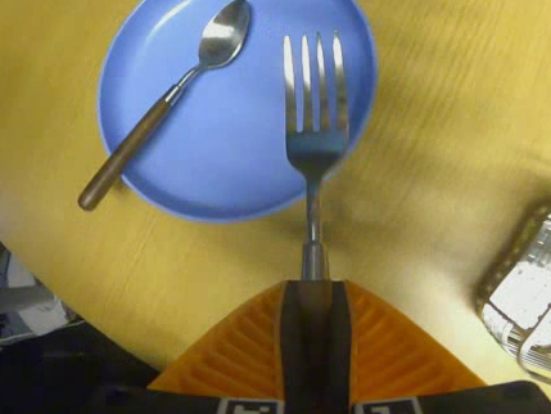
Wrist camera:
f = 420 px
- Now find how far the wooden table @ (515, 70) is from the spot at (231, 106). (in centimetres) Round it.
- 20 centimetres.
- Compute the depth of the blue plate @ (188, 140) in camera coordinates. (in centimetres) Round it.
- 29 centimetres.
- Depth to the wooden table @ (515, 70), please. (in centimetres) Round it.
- 23 centimetres.
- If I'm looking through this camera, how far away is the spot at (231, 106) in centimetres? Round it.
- 28 centimetres.
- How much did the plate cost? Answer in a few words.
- Can't tell from the photo.
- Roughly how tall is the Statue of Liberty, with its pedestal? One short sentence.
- It is about 93 metres tall from the ground to the torch.
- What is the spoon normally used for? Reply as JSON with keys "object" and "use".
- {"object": "spoon", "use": "scooping, stirring and eating food"}
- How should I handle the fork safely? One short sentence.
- Hold it by the handle and keep the pointed tines away from people.
